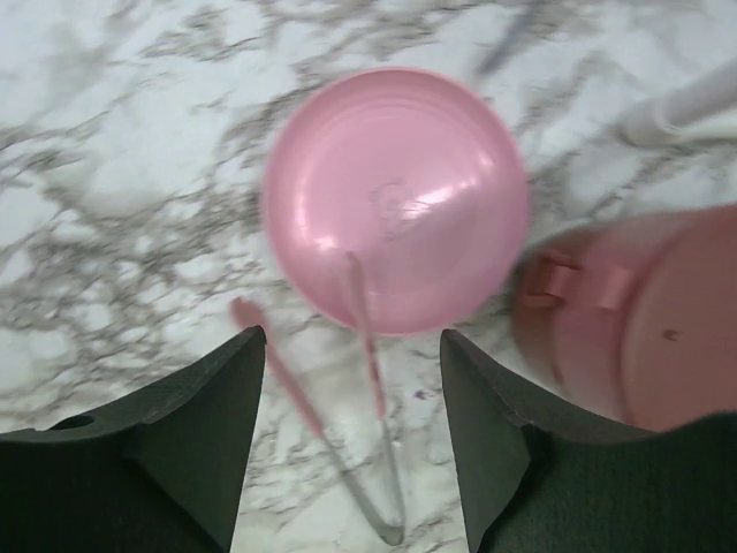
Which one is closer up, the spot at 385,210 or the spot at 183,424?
The spot at 183,424

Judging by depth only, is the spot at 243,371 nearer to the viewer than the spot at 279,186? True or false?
True

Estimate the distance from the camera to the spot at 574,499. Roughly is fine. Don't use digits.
Two inches

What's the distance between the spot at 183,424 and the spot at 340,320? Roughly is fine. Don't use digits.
Ten inches

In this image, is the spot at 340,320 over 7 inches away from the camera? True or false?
True

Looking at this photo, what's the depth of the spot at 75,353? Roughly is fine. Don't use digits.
Fourteen inches

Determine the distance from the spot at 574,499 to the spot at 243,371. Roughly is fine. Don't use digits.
Four inches

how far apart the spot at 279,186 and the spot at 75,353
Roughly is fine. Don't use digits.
Eight inches

